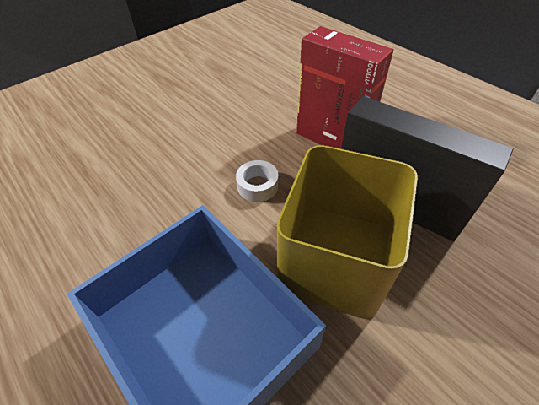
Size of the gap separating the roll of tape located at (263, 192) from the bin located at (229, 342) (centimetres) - 6 centimeters
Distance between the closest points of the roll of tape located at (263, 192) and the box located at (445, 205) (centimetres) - 7 centimeters
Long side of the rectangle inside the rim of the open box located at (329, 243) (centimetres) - 10 centimeters
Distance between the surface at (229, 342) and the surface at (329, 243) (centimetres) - 14 centimeters
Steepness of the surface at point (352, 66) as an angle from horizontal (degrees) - 90°
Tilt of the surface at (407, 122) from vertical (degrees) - 90°
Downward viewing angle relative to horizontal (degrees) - 51°
